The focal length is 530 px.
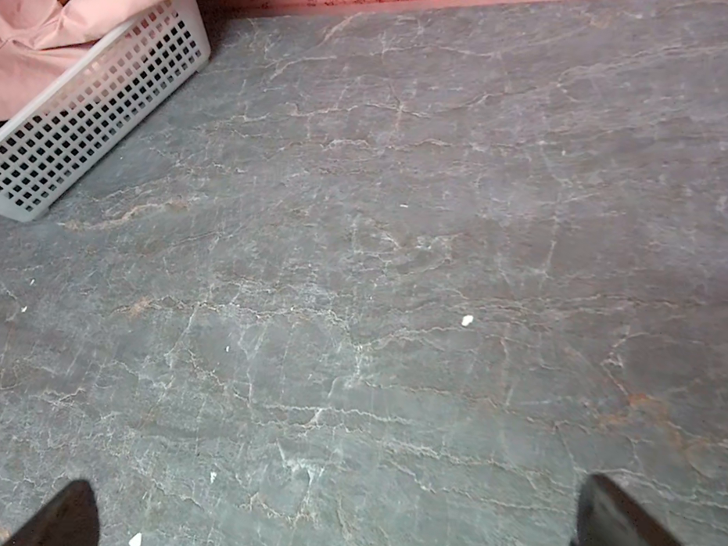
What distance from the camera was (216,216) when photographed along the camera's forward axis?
18.00 inches

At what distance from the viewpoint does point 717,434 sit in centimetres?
26.2

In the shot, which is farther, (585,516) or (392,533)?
(392,533)

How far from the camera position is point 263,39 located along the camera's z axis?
0.572 m

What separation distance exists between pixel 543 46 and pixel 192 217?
32.6 cm

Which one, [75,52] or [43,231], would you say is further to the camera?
[43,231]

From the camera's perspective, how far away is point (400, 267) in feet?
1.194

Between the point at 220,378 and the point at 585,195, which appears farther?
the point at 220,378

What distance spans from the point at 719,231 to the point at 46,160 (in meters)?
0.570

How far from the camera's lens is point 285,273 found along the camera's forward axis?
39.8 centimetres

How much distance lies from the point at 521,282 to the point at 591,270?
0.039 m

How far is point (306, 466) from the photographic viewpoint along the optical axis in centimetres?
32.2

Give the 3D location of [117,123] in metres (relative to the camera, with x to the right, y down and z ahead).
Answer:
(-0.272, -0.155, 0.551)

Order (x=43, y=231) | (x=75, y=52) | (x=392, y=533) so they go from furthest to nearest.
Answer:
1. (x=43, y=231)
2. (x=75, y=52)
3. (x=392, y=533)

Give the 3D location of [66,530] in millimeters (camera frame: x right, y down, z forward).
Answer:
(-48, 38, 86)

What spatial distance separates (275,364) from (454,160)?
0.189 meters

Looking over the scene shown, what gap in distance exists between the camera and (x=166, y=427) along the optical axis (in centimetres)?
37.0

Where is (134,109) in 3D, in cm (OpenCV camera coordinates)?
(-25.6, -17.2, 55.4)

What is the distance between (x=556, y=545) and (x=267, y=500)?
156mm

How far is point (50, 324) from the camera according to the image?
46.6 cm

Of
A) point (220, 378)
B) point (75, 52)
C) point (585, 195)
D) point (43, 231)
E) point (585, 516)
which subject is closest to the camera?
point (585, 516)

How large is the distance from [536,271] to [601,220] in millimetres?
49

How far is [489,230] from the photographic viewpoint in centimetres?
35.4
